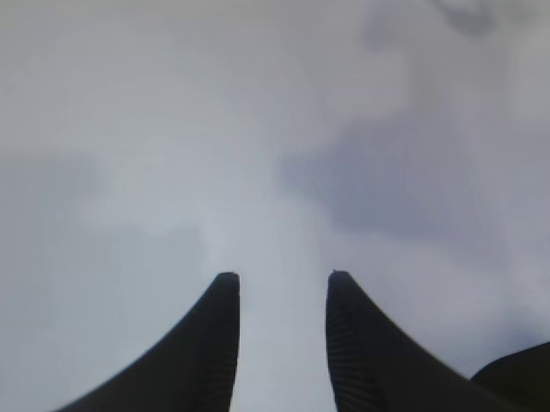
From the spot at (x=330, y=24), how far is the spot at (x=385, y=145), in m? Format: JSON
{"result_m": 0.085}
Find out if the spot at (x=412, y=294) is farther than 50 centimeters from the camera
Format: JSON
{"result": false}
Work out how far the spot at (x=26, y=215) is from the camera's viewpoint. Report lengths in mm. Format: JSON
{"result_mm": 266}
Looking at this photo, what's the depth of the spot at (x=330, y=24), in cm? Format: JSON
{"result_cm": 26.6}
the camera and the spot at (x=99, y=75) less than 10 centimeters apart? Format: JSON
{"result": false}
